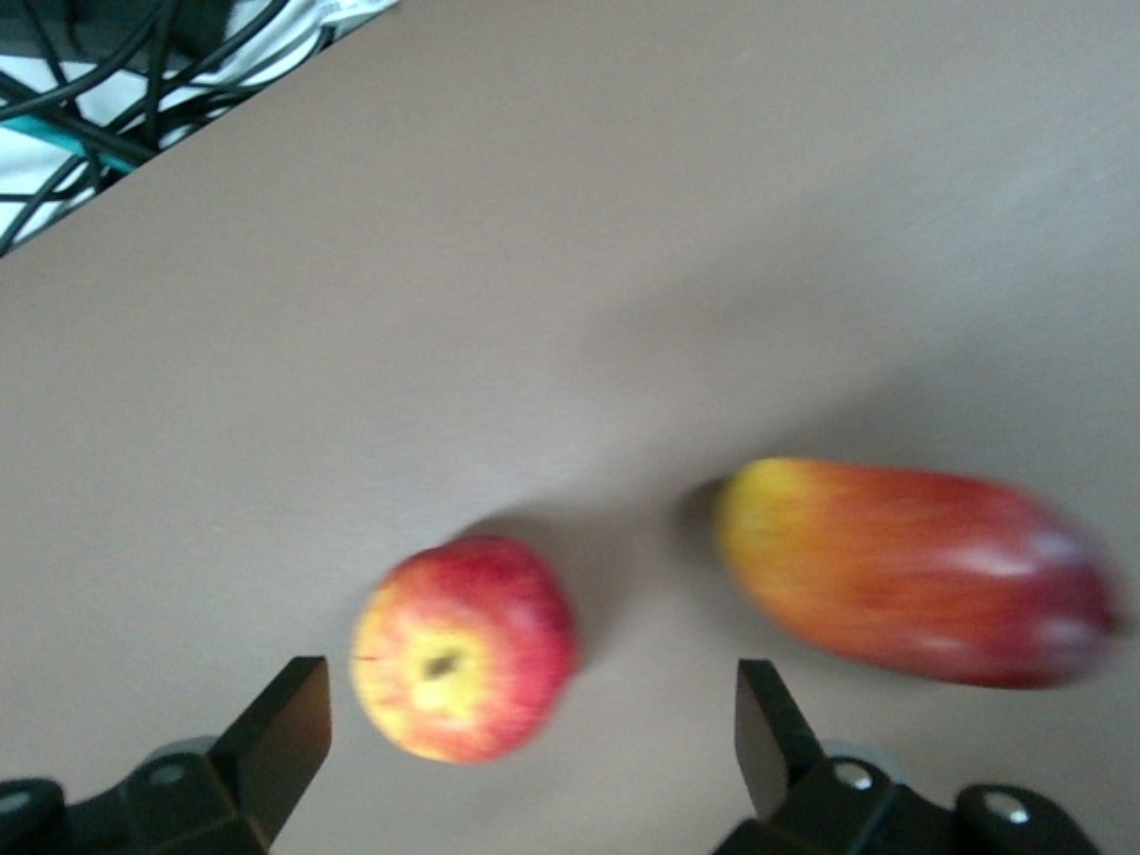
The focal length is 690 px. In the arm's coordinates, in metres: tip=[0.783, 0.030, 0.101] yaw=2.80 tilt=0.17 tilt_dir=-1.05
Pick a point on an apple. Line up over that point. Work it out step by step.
Apple: at (469, 651)
Where the gripper would land: (566, 635)
Offset right in the picture ≈ -0.027 m
Offset up in the picture ≈ -0.001 m
Picture right, in the arm's axes = (cos(yaw), sin(yaw)) = (cos(2.80), sin(2.80)) = (-0.942, 0.335)
Picture up, in the arm's axes = (-sin(yaw), cos(yaw)) = (-0.335, -0.942)
Move = offset right * picture right + offset up * picture up = -0.027 * (-0.942, 0.335) + (-0.001) * (-0.335, -0.942) = (0.026, -0.008) m
Target = tip + move = (0.783, 0.030) + (0.026, -0.008) = (0.809, 0.022) m
Length of the move = sqrt(0.026^2 + (-0.008)^2) = 0.027 m
Lined up before moving (within 0.02 m)? 0.027 >= 0.02, so no
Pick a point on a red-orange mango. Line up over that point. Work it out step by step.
Red-orange mango: at (916, 570)
Where the gripper would land: (566, 635)
Offset right in the picture ≈ 0.105 m
Offset up in the picture ≈ 0.022 m
Picture right, in the arm's axes = (cos(yaw), sin(yaw)) = (cos(2.80), sin(2.80)) = (-0.942, 0.335)
Picture up, in the arm's axes = (-sin(yaw), cos(yaw)) = (-0.335, -0.942)
Move = offset right * picture right + offset up * picture up = 0.105 * (-0.942, 0.335) + 0.022 * (-0.335, -0.942) = (-0.106, 0.014) m
Target = tip + move = (0.783, 0.030) + (-0.106, 0.014) = (0.677, 0.044) m
Length of the move = sqrt((-0.106)^2 + 0.014^2) = 0.107 m
Lined up before moving (within 0.02 m)? 0.107 >= 0.02, so no
